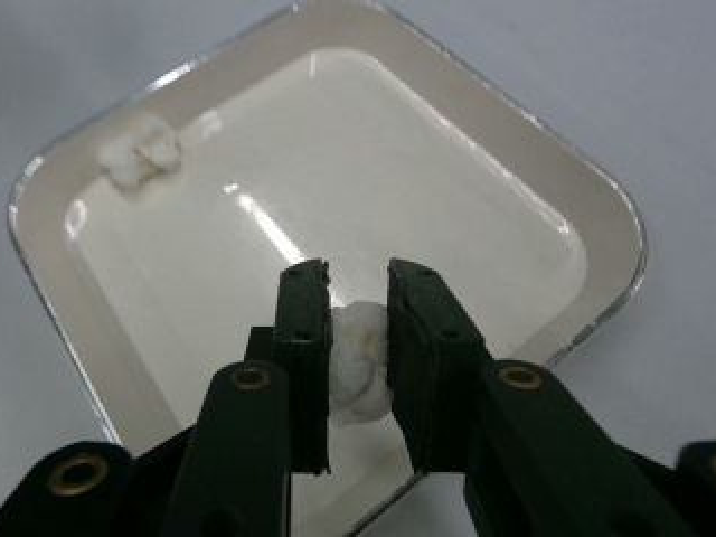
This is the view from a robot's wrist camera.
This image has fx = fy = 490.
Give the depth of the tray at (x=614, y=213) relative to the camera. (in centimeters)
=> Around 14.2 cm.
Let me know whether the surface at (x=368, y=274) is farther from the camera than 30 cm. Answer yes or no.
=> No.
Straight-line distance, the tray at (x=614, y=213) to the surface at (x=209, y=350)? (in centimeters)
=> My estimate is 12.2 cm.
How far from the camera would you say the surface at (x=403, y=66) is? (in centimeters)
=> Depth: 18.0 cm.
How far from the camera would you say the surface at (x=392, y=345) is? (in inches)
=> Maybe 3.8 in.
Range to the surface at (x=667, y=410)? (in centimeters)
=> Close to 13.5 cm.
